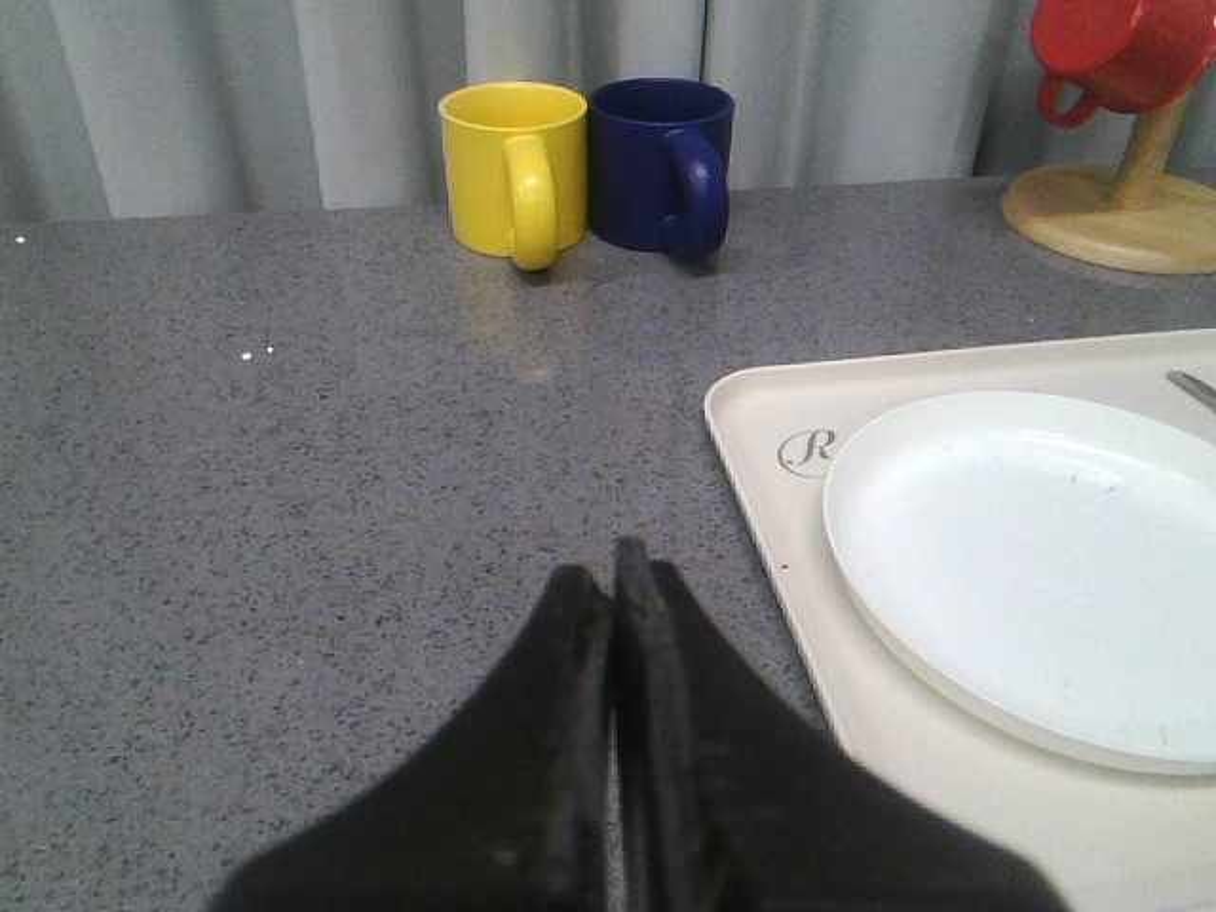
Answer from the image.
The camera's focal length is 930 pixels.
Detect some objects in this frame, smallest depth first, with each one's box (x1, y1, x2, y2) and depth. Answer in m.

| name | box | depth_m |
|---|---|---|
| beige tray | [705, 331, 1216, 912] | 0.269 |
| white plate | [825, 393, 1216, 775] | 0.354 |
| red mug | [1030, 0, 1216, 127] | 0.482 |
| yellow mug | [439, 82, 587, 272] | 0.517 |
| dark blue mug | [587, 78, 733, 260] | 0.534 |
| wooden mug holder | [1001, 93, 1216, 274] | 0.592 |

